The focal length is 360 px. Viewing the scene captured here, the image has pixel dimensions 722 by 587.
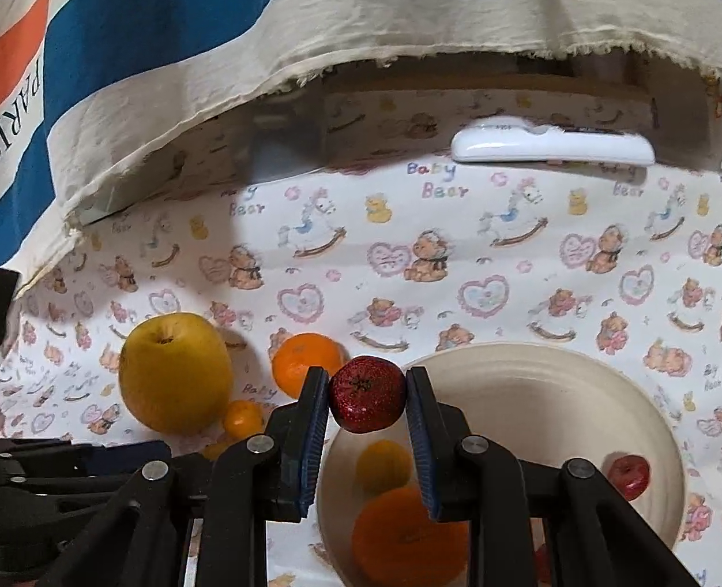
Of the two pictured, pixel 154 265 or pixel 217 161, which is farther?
pixel 217 161

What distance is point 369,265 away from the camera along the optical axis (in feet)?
0.79

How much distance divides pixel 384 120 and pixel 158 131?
208mm

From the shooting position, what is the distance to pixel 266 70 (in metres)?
0.16

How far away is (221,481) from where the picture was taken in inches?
2.56

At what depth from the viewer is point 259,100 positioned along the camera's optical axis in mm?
210

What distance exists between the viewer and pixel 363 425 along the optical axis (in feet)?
0.36

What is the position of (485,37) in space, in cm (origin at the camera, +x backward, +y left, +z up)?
(-19.7, -9.0, 18.5)

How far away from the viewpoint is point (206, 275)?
0.26 meters

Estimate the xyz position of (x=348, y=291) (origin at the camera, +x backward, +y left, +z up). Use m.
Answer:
(-0.251, 0.009, 0.001)

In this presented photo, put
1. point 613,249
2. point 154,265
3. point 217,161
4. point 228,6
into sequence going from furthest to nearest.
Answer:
1. point 217,161
2. point 154,265
3. point 613,249
4. point 228,6

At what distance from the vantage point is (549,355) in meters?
0.21

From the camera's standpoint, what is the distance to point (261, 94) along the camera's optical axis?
17.4 cm

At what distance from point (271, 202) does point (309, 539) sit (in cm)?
20.7

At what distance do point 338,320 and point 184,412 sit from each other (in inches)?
5.12

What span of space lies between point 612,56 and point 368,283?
0.42 metres

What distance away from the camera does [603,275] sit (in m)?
0.22

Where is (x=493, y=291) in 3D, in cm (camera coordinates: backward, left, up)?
(-23.6, -9.3, 0.1)

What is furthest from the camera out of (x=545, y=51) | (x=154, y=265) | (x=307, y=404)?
(x=154, y=265)

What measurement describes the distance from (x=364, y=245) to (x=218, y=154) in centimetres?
21.1

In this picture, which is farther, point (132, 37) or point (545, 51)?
point (545, 51)

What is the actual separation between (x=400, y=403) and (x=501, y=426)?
11.2 centimetres
